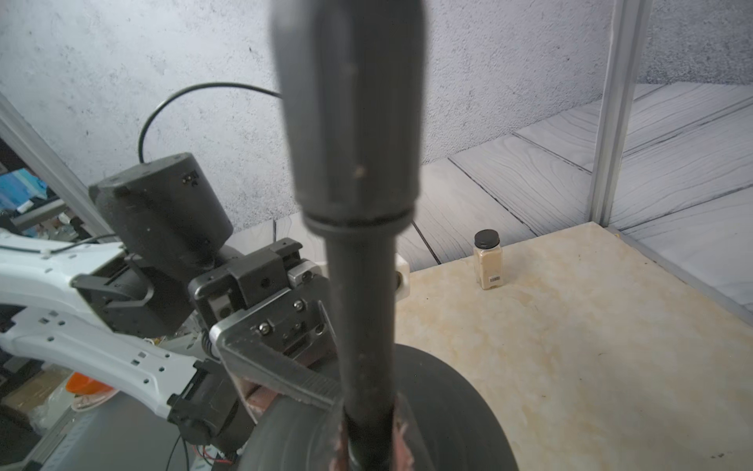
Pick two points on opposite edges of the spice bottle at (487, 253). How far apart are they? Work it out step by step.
True span ≈ 11.2 cm
Edges: (487, 229), (488, 288)
Apparent span = sqrt((488 - 487)^2 + (288 - 229)^2) = 59 px
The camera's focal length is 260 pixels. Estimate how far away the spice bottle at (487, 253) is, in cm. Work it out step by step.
Distance = focal length * true span / apparent span = 260 * 11.2 / 59 = 49.4 cm
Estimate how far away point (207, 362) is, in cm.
37.6
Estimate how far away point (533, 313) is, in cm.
45.6
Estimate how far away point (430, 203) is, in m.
0.57
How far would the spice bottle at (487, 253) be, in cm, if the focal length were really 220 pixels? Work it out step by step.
Distance = focal length * true span / apparent span = 220 * 11.2 / 59 = 41.8 cm
